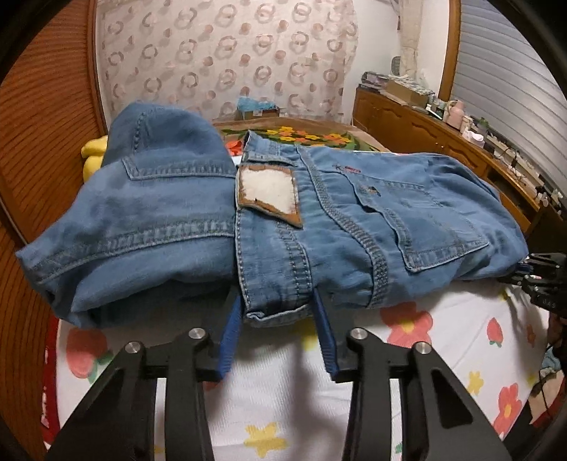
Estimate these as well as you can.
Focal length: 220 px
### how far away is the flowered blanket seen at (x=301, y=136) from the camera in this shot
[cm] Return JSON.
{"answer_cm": 108.9}

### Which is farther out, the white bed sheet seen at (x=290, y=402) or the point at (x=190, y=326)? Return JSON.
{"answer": "point at (x=190, y=326)"}

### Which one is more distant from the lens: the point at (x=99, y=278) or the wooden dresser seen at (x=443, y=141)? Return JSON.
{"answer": "wooden dresser seen at (x=443, y=141)"}

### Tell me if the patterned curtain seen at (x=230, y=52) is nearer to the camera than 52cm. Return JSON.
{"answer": false}

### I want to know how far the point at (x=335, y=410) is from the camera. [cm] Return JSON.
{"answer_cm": 9.7}

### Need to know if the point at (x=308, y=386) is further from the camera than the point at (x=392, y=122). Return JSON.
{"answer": false}

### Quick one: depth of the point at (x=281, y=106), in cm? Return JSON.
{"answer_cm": 175.5}

